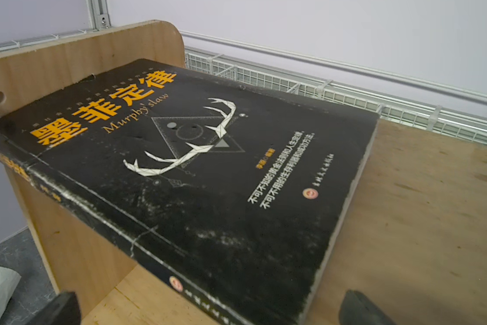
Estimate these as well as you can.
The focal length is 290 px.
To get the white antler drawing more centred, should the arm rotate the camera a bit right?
no
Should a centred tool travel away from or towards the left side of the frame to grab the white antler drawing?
towards
